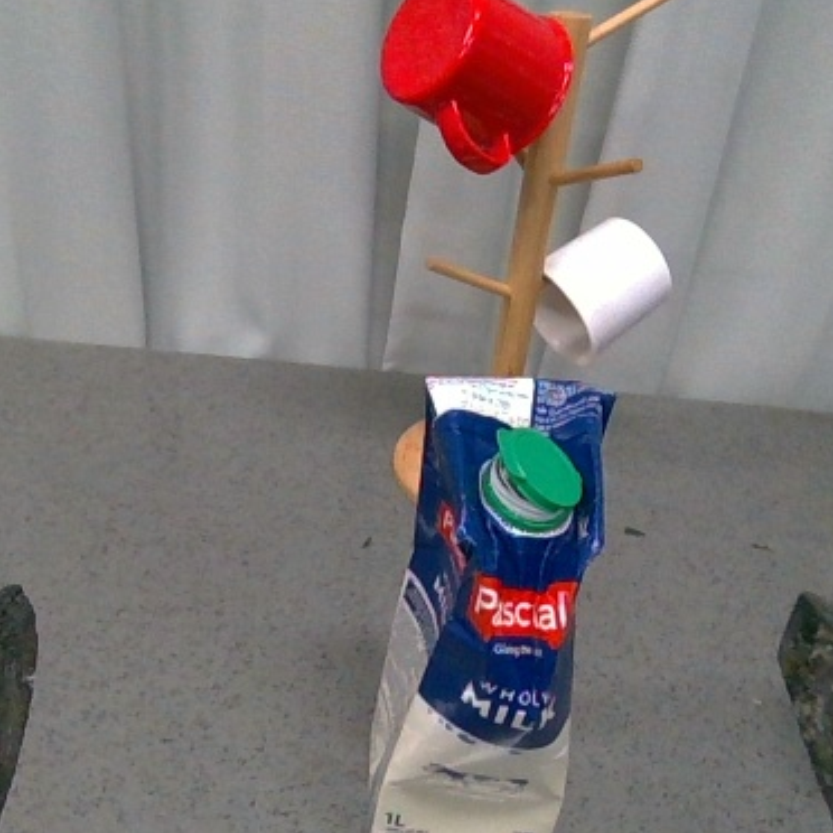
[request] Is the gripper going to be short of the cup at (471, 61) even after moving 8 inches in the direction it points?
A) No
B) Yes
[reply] B
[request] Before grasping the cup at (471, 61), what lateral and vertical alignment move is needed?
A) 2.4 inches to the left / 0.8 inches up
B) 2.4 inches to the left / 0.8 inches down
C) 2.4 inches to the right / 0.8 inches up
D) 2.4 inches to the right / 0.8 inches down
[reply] C
